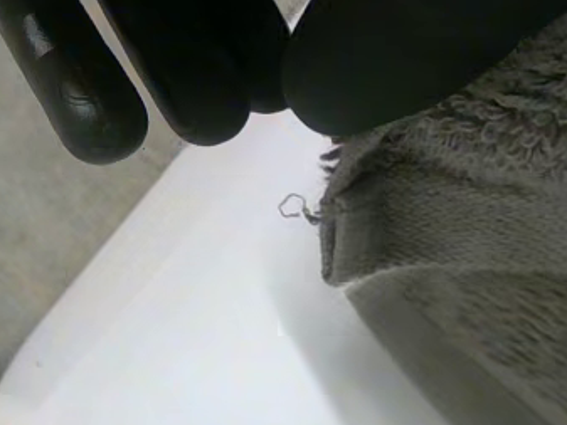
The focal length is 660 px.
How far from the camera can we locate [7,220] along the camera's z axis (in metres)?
0.533

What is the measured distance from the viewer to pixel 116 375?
357mm

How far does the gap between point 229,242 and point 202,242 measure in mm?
36

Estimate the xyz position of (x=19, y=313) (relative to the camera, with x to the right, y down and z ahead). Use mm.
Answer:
(-221, 84, 559)

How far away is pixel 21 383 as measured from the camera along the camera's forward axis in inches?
19.49

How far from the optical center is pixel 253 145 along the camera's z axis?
0.418 meters

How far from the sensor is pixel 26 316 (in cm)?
56.2

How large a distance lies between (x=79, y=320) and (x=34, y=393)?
56 millimetres

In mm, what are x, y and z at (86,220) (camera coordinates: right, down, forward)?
(-163, 6, 550)

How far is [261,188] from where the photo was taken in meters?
0.360

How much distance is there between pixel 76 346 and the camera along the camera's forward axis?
0.442 metres

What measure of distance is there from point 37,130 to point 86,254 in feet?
0.368

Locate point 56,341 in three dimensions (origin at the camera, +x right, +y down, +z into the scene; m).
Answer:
(-0.166, 0.094, 0.492)

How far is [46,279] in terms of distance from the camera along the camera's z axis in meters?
0.556

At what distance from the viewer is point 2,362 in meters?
0.565
